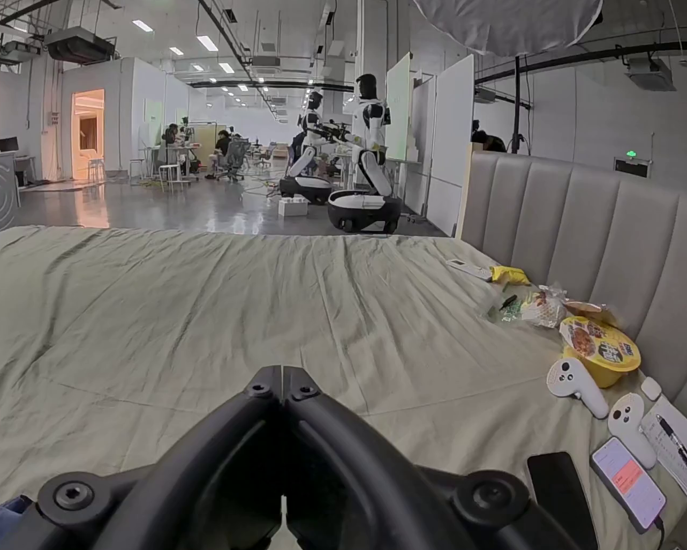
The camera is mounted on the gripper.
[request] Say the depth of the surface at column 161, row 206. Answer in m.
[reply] 3.535 m
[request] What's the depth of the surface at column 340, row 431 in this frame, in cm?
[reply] 7.6 cm
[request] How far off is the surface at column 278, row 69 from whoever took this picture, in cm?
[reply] 610.1 cm
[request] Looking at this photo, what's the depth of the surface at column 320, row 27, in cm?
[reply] 556.9 cm
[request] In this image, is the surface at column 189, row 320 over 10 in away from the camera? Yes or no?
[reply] Yes
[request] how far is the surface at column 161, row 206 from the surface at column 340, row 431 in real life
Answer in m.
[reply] 4.342 m
